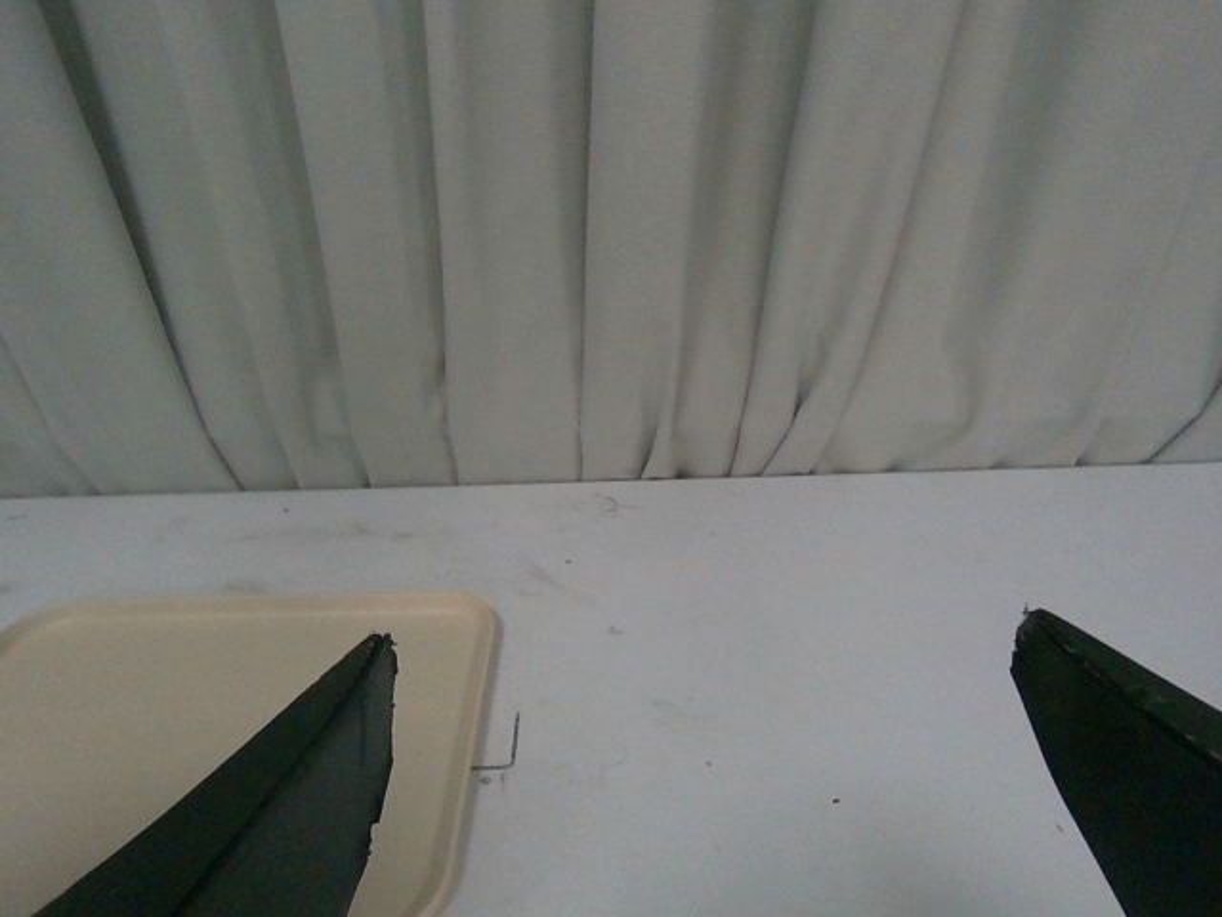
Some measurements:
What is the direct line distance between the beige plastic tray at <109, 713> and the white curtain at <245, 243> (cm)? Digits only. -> 28.6
